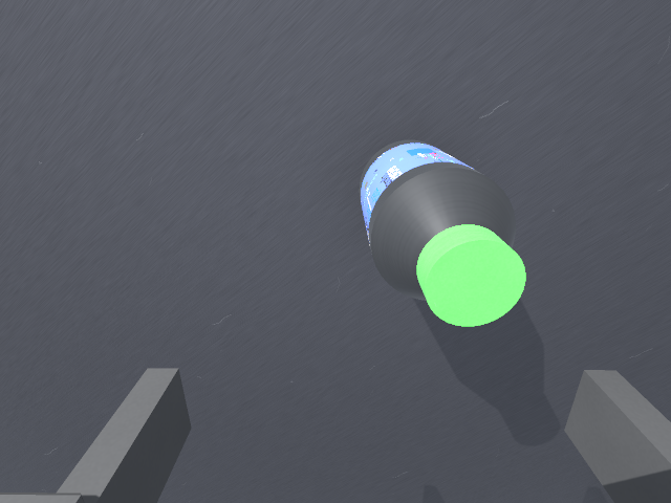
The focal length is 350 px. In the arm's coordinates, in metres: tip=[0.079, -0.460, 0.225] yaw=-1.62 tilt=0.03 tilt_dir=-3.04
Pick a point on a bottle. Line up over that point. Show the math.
Bottle: at (441, 233)
Going straight down, the gripper lands at: (354, 218)
Gap right in the image ≈ 0.022 m
Gap up in the image ≈ 0.031 m, ignoring height (the point only appears below the landing spot because of the viewpoint)
Image right, in the arm's axes = (cos(yaw), sin(yaw)) = (cos(-1.62), sin(-1.62)) = (-0.049, -0.999)
Image up, in the arm's axes = (-sin(yaw), cos(yaw)) = (0.999, -0.049)
Move = gap right * image right + gap up * image up = 0.022 * (-0.049, -0.999) + 0.031 * (0.999, -0.049) = (0.030, -0.023) m
New position = tip + move = (0.079, -0.460) + (0.030, -0.023) = (0.109, -0.483) m
Distance to move = sqrt(0.030^2 + (-0.023)^2) = 0.038 m
Already lined up (within 0.02 m)? 0.038 >= 0.02, so no
